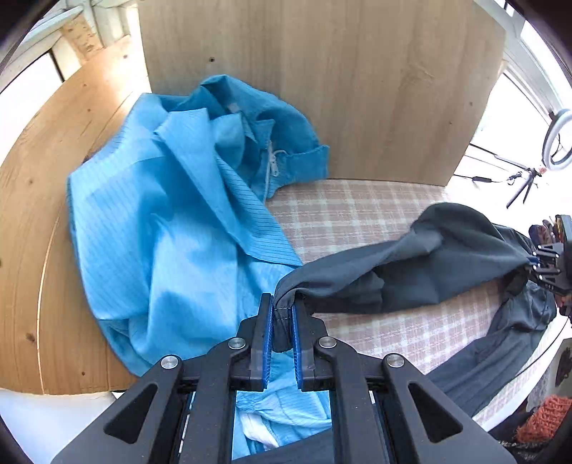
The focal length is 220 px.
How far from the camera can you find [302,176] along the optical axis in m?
0.332

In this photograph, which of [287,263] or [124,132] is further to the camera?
[287,263]

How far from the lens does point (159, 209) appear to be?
0.178m

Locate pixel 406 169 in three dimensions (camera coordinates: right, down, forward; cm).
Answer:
(22.0, -12.8, 33.7)

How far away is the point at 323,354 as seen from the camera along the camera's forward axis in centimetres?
7.1

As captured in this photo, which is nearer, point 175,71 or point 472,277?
point 175,71

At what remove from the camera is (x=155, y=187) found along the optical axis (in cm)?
16.6

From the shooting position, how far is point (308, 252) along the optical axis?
12.54 inches

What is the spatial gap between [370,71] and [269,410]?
440mm

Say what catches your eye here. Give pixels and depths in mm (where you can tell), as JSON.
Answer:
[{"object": "dark grey fabric trousers", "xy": [411, 275], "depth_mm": 270}, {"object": "crumpled light blue zip-up jacket", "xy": [172, 232]}, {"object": "pink-and-white checked cloth-covered table", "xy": [358, 211], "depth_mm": 350}, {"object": "curved pale wooden board", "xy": [32, 221]}, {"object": "upright wooden panel", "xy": [340, 79], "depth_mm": 221}]

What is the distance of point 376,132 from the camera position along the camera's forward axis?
0.284 meters

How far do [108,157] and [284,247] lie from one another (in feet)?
0.706

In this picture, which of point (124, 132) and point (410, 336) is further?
point (410, 336)

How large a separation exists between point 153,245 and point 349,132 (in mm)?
294

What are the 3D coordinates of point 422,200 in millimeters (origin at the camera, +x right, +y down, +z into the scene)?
(275, -80, 369)

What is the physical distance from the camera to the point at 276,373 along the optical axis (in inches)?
8.96

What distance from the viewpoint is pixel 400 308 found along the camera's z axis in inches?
10.72

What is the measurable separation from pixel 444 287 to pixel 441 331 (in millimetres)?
81
